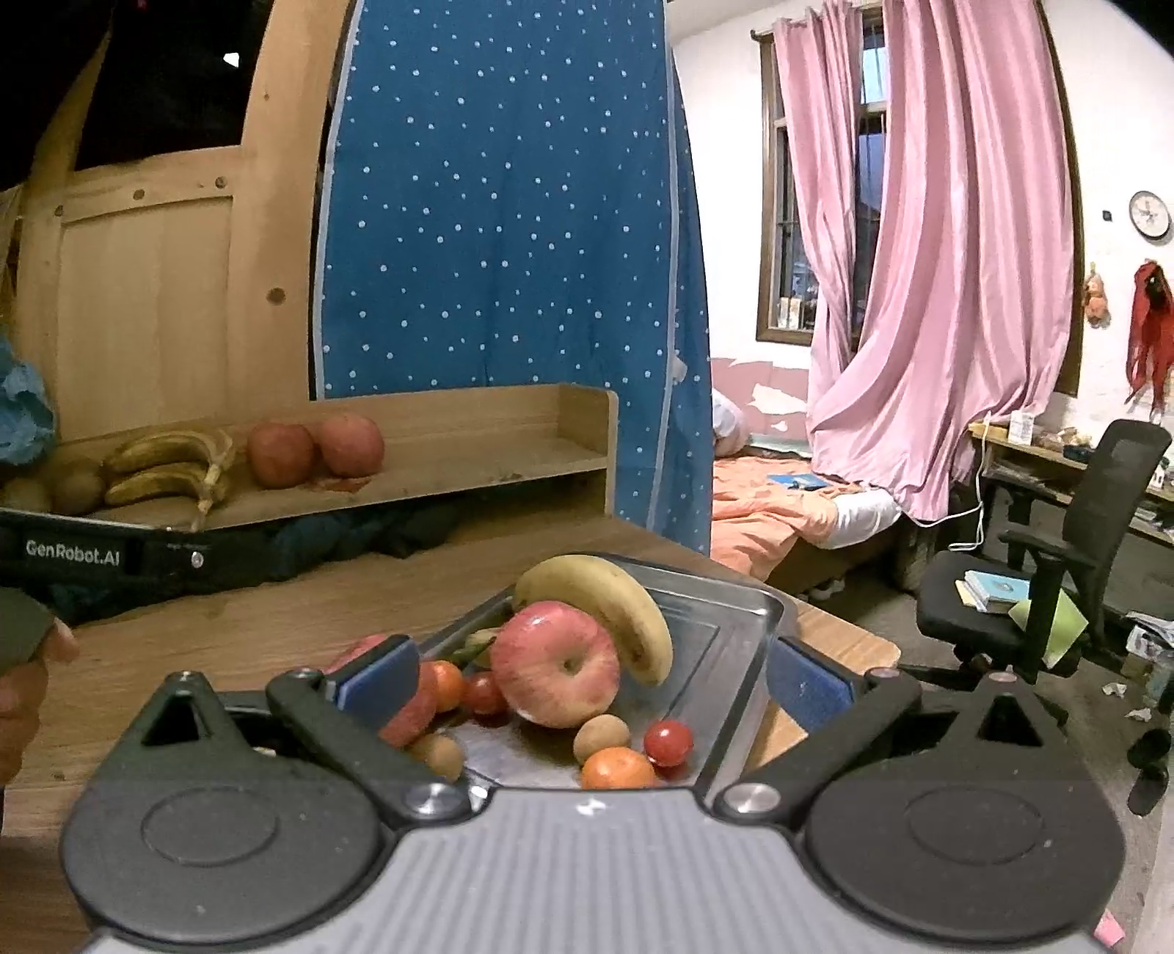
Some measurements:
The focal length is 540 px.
**Question:** I need the width of the apple at column 552, row 660. (Unit: inches) Reply in plain English.
**Answer:** Approximately 2.5 in.

**Question:** Is the silver metal tray or is the apple at column 552, row 660 the farther one from the camera? Reply in plain English.
**Answer:** It would be the silver metal tray.

**Question:** Depth to the banana at column 588, row 584, please. (Unit: inches) Reply in plain English.
**Answer:** The banana at column 588, row 584 sits about 12.9 in away.

